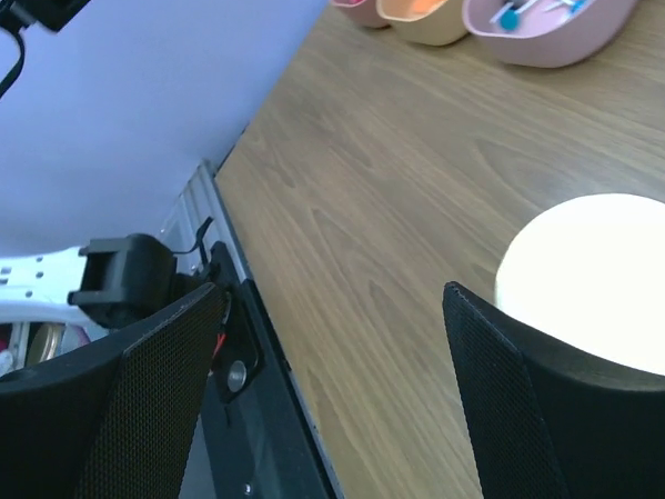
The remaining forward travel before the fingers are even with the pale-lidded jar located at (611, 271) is 1.5 cm.
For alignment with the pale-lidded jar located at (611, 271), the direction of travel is right.
